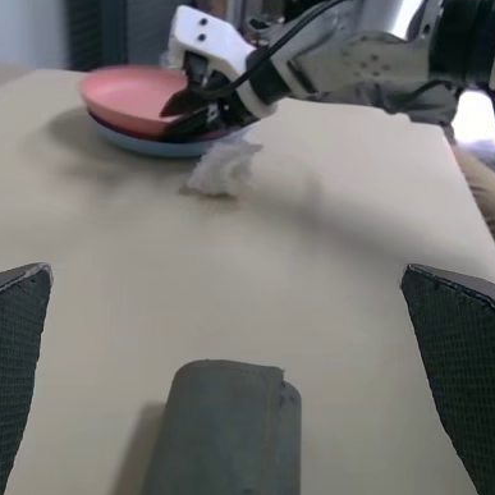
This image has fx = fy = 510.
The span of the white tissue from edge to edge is 4.4 cm.
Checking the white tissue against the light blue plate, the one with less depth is the white tissue.
